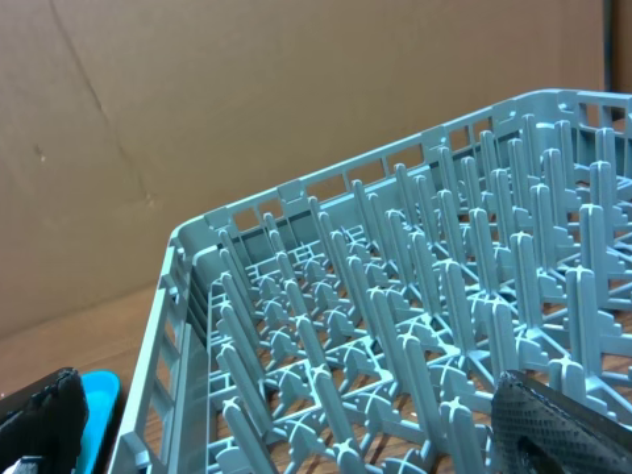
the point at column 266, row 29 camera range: 0.522 m
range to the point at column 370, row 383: 0.339 m
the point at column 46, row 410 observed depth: 0.078 m
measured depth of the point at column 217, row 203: 0.601 m
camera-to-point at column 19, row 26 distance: 0.468 m
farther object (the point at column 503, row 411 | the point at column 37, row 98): The point at column 37, row 98
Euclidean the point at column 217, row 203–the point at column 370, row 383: 0.359 m
